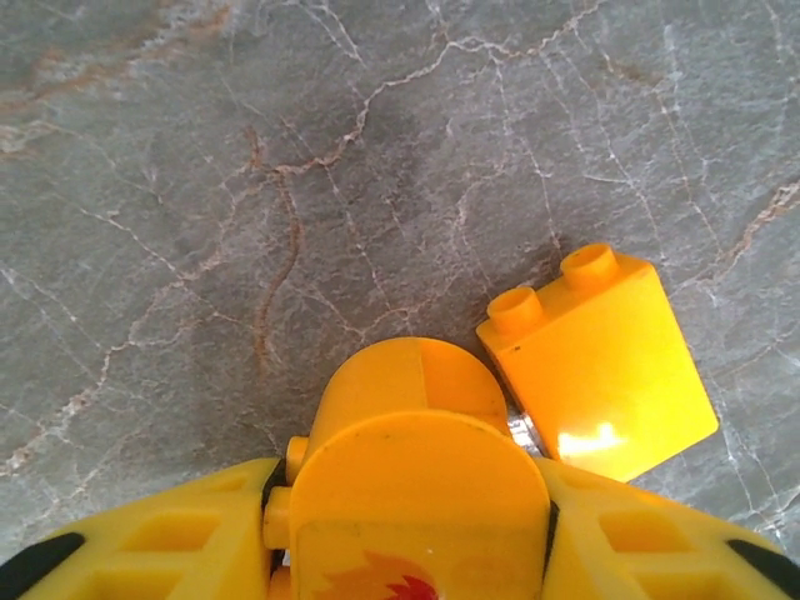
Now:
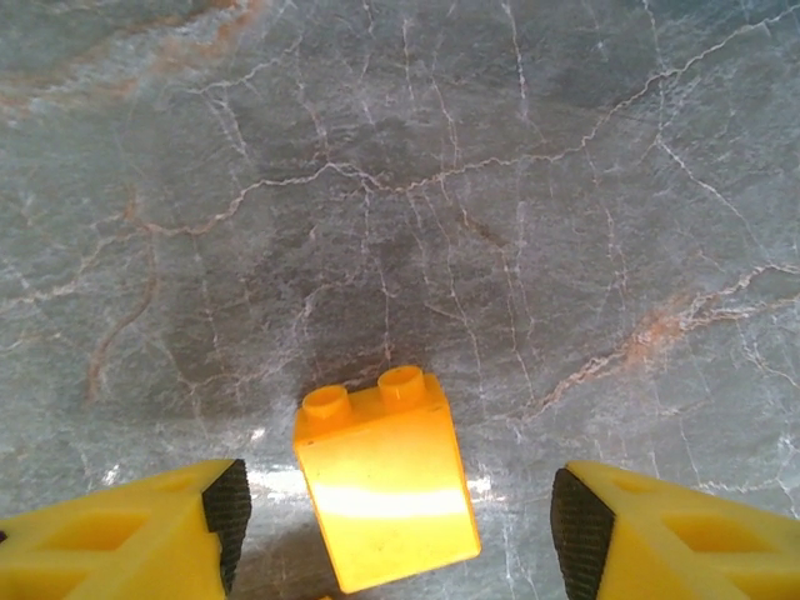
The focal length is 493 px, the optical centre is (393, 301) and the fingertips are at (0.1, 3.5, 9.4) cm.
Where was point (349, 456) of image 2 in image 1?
[560, 351]
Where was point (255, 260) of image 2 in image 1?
[396, 175]
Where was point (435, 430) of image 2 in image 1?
[646, 299]
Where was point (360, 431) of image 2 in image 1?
[566, 321]
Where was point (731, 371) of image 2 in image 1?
out of view
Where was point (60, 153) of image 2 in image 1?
[172, 114]
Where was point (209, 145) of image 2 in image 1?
[319, 59]
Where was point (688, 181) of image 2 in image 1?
out of view
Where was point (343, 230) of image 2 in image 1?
[480, 116]
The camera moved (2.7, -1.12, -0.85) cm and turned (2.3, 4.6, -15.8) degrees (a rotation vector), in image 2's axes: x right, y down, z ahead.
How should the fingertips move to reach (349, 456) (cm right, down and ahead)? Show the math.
Same point in image 1: (560, 351)
Lens distortion: small
With the camera's turn undone = (560, 351) rotated by (-2.3, -4.6, 15.8) degrees = (496, 407)
Disparity in x = 496 - 349 = 147 px
Pixels from centre = 496 - 393 = 103 px
Depth = (focal length × move right - pixels from centre × move ahead) / disparity = (493 × 2.7 - 103 × (-0.85)) / 147 = (1331.1 - (-87.55)) / 147 = 1418.65 / 147 = 9.7 cm
Right of the camera = (x - centre x) × depth / focal length = (349 - 393) × 9.7 / 493 = -0.9 cm
Down from the camera = (y - centre y) × depth / focal length = (456 - 301) × 9.7 / 493 = 3.0 cm
From the fingertips = (right, down, depth) - fingertips = (-0.9, 3.0, 9.7) - (0.1, 3.5, 9.4) = (-1.0, -0.5, 0.3) cm
Between the fingers? yes
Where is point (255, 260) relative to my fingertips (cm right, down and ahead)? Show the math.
Same point in image 1: (396, 175)
Lens distortion: small
With the camera's turn undone = (396, 175) rotated by (-2.3, -4.6, 15.8) degrees = (388, 196)
Disparity in x = 388 - 255 = 133 px
Pixels from centre = 388 - 393 = -5 px
Depth = (focal length × move right - pixels from centre × move ahead) / disparity = (493 × 2.7 - (-5) × (-0.85)) / 133 = (1331.1 - 4.25) / 133 = 1326.85 / 133 = 10.0 cm
Right of the camera = (x - centre x) × depth / focal length = (255 - 393) × 10.0 / 493 = -2.8 cm
Down from the camera = (y - centre y) × depth / focal length = (260 - 301) × 10.0 / 493 = -0.8 cm
From the fingertips = (right, down, depth) - fingertips = (-2.8, -0.8, 10.0) - (0.1, 3.5, 9.4) = (-2.9, -4.3, 0.6) cm
Between the fingers? no
